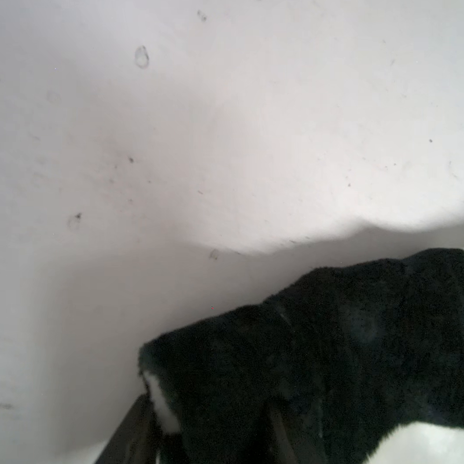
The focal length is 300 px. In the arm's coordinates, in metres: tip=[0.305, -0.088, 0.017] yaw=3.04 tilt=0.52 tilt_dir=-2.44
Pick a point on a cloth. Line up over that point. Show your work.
Cloth: at (447, 364)
Where the gripper would land: (213, 407)
Offset right in the image ≈ 0.095 m
Offset up in the image ≈ 0.002 m
Image right, in the arm's axes = (cos(yaw), sin(yaw)) = (cos(3.04), sin(3.04)) = (-0.995, 0.101)
Image up, in the arm's axes = (-sin(yaw), cos(yaw)) = (-0.101, -0.995)
Move = offset right × image right + offset up × image up = 0.095 × (-0.995, 0.101) + 0.002 × (-0.101, -0.995) = (-0.095, 0.008) m
Target = tip + move = (0.305, -0.088) + (-0.095, 0.008) = (0.210, -0.080) m
Distance to move = √((-0.095)² + 0.008²) = 0.095 m
Lined up to begin with (within 0.02 m)? 0.095 ≥ 0.02, so no
